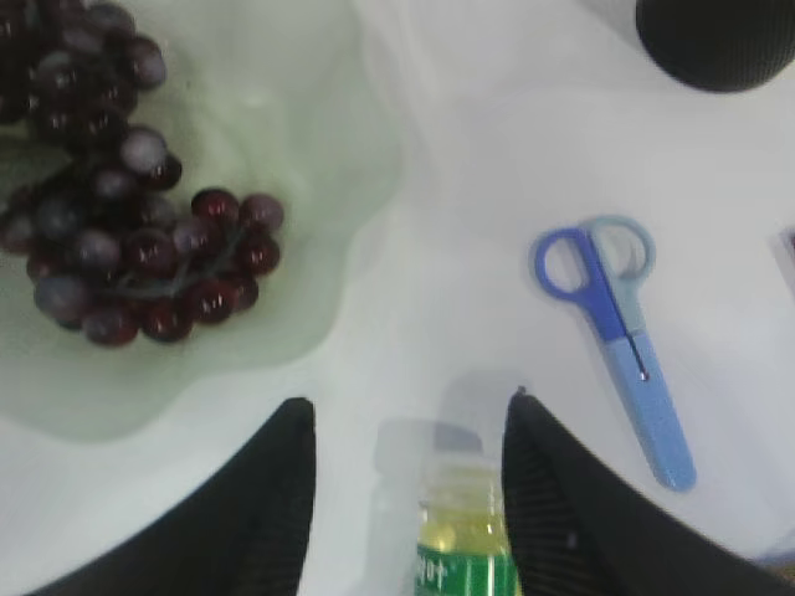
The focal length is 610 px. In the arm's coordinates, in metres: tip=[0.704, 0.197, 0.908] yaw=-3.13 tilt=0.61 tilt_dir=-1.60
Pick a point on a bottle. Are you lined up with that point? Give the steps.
Bottle: at (465, 559)
Going straight down, the gripper lands at: (394, 433)
Gap right in the picture ≈ 0.023 m
Gap up in the picture ≈ -0.038 m
Picture right, in the arm's axes = (cos(yaw), sin(yaw)) = (cos(-3.13), sin(-3.13)) = (-1.000, -0.012)
Picture up, in the arm's axes = (-sin(yaw), cos(yaw)) = (0.012, -1.000)
Move = gap right × picture right + gap up × picture up = 0.023 × (-1.000, -0.012) + (-0.038) × (0.012, -1.000) = (-0.023, 0.038) m
Target = tip + move = (0.704, 0.197) + (-0.023, 0.038) = (0.681, 0.235) m
Distance to move = √((-0.023)² + 0.038²) = 0.044 m
Lined up (within 0.02 m)? 0.044 ≥ 0.02, so no
